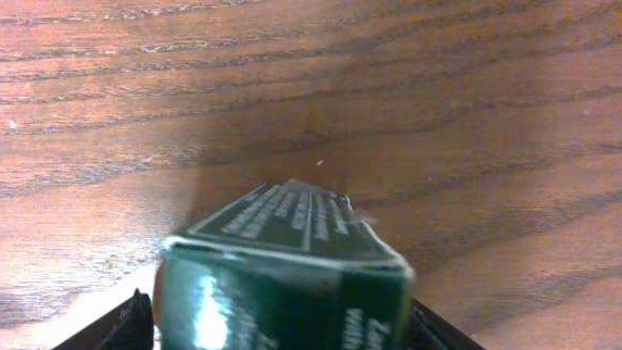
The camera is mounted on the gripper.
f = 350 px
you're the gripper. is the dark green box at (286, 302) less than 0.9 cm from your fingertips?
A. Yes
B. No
B

